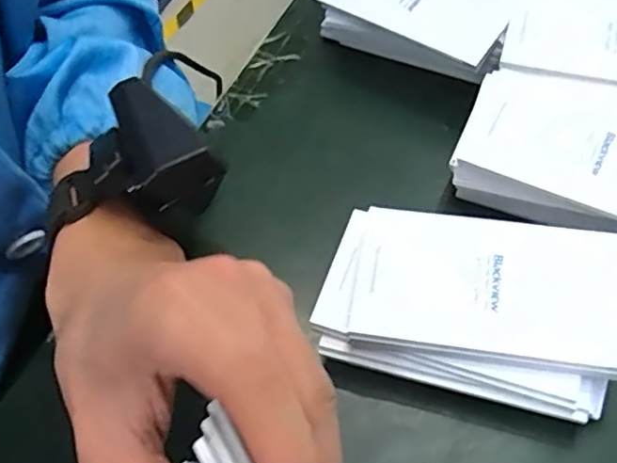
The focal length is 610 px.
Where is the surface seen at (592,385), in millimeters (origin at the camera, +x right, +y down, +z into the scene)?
(122, 66, 258)

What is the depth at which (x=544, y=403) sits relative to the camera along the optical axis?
0.258 m

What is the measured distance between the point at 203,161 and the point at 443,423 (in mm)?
157

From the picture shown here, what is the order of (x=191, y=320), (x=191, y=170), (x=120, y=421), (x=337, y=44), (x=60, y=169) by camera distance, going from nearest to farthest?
(x=191, y=320) < (x=120, y=421) < (x=191, y=170) < (x=60, y=169) < (x=337, y=44)

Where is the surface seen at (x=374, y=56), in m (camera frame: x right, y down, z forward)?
(0.046, -0.122, 0.425)

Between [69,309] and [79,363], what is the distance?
37mm

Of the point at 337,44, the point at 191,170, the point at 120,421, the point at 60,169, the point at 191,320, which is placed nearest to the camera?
the point at 191,320

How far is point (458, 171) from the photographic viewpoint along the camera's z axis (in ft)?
1.039

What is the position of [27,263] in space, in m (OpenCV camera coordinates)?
(-0.142, 0.016, 0.322)

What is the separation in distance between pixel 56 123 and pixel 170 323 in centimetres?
16.3

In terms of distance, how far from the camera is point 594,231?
0.921ft

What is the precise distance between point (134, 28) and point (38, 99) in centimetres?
7.5

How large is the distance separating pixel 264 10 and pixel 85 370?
1455 mm

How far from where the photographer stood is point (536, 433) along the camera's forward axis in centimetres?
26.5

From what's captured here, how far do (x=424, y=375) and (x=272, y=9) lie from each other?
4.640 ft

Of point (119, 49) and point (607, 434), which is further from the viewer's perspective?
point (119, 49)

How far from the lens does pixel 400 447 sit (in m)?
0.271

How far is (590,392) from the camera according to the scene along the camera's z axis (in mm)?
257

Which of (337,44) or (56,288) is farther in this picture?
(337,44)

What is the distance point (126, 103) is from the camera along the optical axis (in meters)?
0.280

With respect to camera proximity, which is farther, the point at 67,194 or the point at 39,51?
the point at 39,51

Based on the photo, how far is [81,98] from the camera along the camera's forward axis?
1.016 ft

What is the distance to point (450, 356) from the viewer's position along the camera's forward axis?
26.5 centimetres
